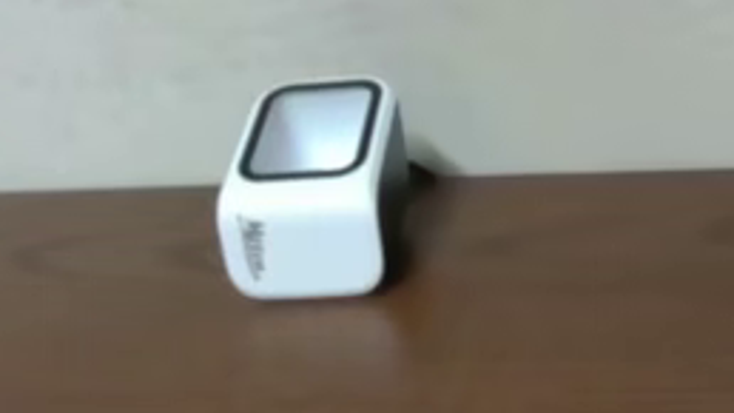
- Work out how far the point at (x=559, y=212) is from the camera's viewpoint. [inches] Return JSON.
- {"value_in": 22.4}
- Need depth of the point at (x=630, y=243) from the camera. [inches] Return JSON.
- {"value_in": 20.3}
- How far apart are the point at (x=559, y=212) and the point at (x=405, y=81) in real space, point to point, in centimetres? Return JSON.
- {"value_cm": 14.1}
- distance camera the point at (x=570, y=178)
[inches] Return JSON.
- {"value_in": 24.1}
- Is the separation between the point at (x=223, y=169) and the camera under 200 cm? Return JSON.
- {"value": true}
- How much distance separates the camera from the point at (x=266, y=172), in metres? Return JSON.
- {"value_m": 0.528}
